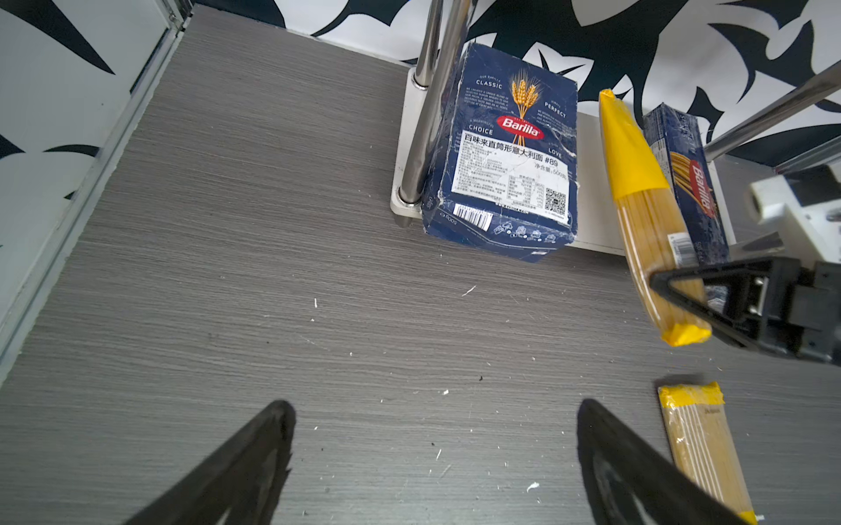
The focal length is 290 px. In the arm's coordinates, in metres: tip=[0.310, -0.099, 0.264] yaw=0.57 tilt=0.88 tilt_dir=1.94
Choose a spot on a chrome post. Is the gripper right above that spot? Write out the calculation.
Chrome post: at (427, 114)
Where the gripper would land: (376, 392)
Error right in the image ≈ 0.012 m
Error up in the image ≈ 0.176 m
Image right, in the arm's axes = (cos(yaw), sin(yaw)) = (cos(0.57), sin(0.57)) = (0.842, 0.540)
Image up, in the arm's axes = (-sin(yaw), cos(yaw)) = (-0.540, 0.842)
Move = error right · image right + error up · image up = 0.012 · (0.842, 0.540) + 0.176 · (-0.540, 0.842) = (-0.085, 0.155) m
New position = tip + move = (0.310, -0.099) + (-0.085, 0.155) = (0.225, 0.056) m
Length of the move = √((-0.085)² + 0.155²) = 0.177 m
Lined up (within 0.02 m)? 0.177 ≥ 0.02, so no
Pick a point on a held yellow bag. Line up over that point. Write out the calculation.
Held yellow bag: at (651, 218)
Where the gripper would land: (376, 392)
Error right in the image ≈ 0.256 m
Error up in the image ≈ 0.153 m
Image right, in the arm's axes = (cos(yaw), sin(yaw)) = (cos(0.57), sin(0.57)) = (0.842, 0.540)
Image up, in the arm's axes = (-sin(yaw), cos(yaw)) = (-0.540, 0.842)
Move = error right · image right + error up · image up = 0.256 · (0.842, 0.540) + 0.153 · (-0.540, 0.842) = (0.133, 0.267) m
New position = tip + move = (0.310, -0.099) + (0.133, 0.267) = (0.443, 0.168) m
Length of the move = √(0.133² + 0.267²) = 0.298 m
Lined up before the move (within 0.02 m)? 0.298 ≥ 0.02, so no
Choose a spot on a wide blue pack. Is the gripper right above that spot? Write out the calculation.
Wide blue pack: at (505, 154)
Where the gripper would land: (376, 392)
Error right in the image ≈ 0.103 m
Error up in the image ≈ 0.204 m
Image right, in the arm's axes = (cos(yaw), sin(yaw)) = (cos(0.57), sin(0.57)) = (0.842, 0.540)
Image up, in the arm's axes = (-sin(yaw), cos(yaw)) = (-0.540, 0.842)
Move = error right · image right + error up · image up = 0.103 · (0.842, 0.540) + 0.204 · (-0.540, 0.842) = (-0.023, 0.227) m
New position = tip + move = (0.310, -0.099) + (-0.023, 0.227) = (0.287, 0.128) m
Length of the move = √((-0.023)² + 0.227²) = 0.228 m
Lined up (within 0.02 m)? 0.228 ≥ 0.02, so no
